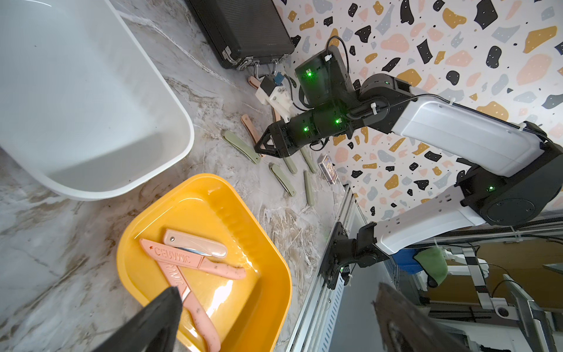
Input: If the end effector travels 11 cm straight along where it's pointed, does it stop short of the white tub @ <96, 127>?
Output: Yes.
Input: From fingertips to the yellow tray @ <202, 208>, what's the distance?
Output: 25 cm.
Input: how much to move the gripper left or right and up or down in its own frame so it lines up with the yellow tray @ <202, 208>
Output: Left: 12 cm and down: 8 cm.
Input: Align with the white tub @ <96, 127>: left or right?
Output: Left.
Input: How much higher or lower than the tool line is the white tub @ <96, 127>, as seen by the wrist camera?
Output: Up: 4 cm.
